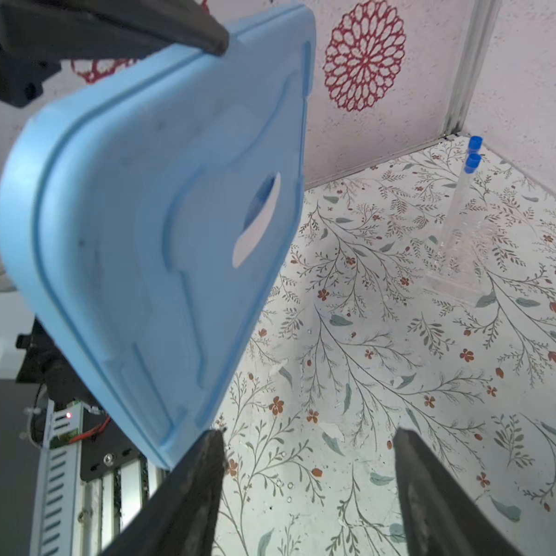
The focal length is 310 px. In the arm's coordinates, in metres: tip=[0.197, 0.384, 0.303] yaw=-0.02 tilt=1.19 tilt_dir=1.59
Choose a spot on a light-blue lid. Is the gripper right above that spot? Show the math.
Light-blue lid: pixel (150, 195)
Going straight down, the gripper lands at: (336, 525)
Error right in the picture ≈ -0.058 m
Error up in the picture ≈ 0.077 m
Picture right, in the arm's axes = (cos(yaw), sin(yaw)) = (cos(-0.02), sin(-0.02)) = (1.000, -0.020)
Picture up, in the arm's axes = (-sin(yaw), cos(yaw)) = (0.020, 1.000)
Move = error right · picture right + error up · picture up = -0.058 · (1.000, -0.020) + 0.077 · (0.020, 1.000) = (-0.056, 0.078) m
Target = tip + move = (0.197, 0.384) + (-0.056, 0.078) = (0.141, 0.462) m
Distance to move = √((-0.056)² + 0.078²) = 0.096 m
Lined up (within 0.02 m)? 0.096 ≥ 0.02, so no
